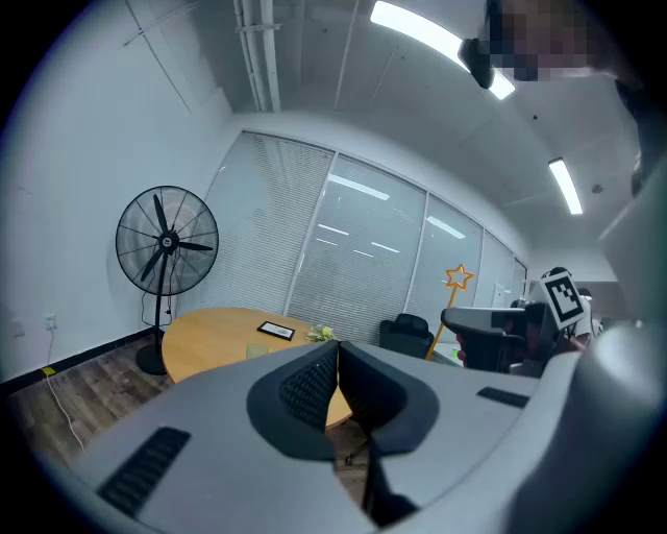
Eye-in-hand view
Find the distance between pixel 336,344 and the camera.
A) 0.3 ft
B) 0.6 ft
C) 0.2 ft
A)
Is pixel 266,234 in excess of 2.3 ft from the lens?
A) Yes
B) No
A)
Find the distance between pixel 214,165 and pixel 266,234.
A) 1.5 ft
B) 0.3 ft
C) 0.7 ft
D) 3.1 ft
D)
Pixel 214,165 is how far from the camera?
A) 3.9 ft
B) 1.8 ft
A)
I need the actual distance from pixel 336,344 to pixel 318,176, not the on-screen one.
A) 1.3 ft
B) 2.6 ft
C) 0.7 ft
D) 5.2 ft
D)
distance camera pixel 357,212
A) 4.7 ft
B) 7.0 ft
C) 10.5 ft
A)
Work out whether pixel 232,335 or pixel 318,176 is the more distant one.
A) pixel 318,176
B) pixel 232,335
A)
